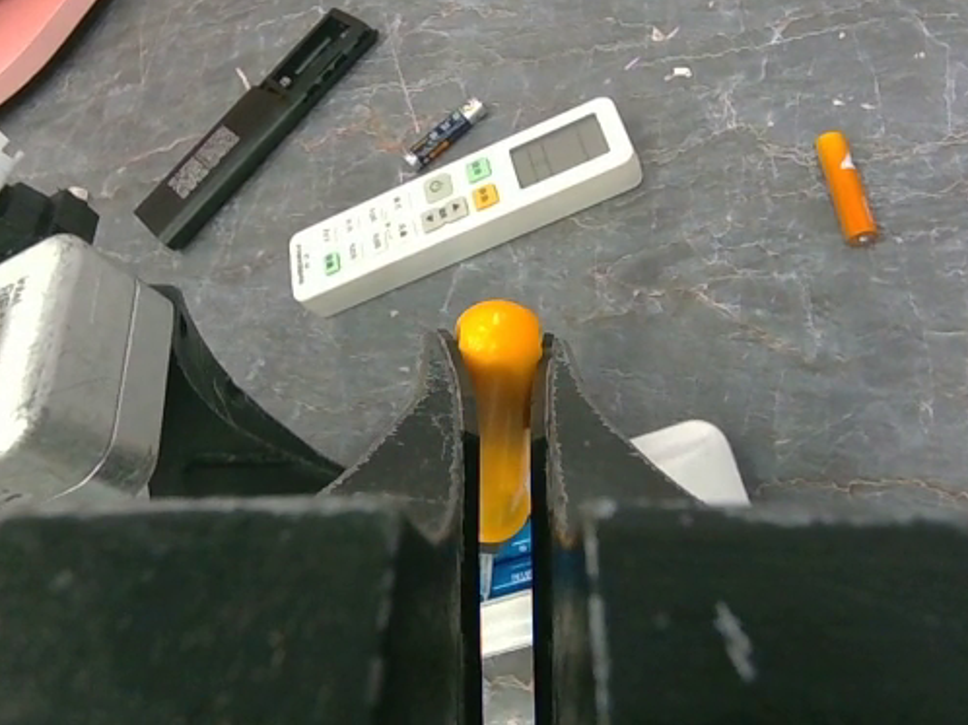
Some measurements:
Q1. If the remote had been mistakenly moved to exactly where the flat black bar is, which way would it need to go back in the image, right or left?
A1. Right.

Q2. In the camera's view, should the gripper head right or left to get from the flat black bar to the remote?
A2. Right.

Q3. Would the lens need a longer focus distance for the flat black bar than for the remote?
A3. Yes.

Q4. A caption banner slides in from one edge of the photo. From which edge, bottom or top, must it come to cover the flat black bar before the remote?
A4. Top.

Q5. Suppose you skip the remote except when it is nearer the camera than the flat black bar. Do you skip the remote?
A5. No.

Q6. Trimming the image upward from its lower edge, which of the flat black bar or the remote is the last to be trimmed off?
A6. The flat black bar.

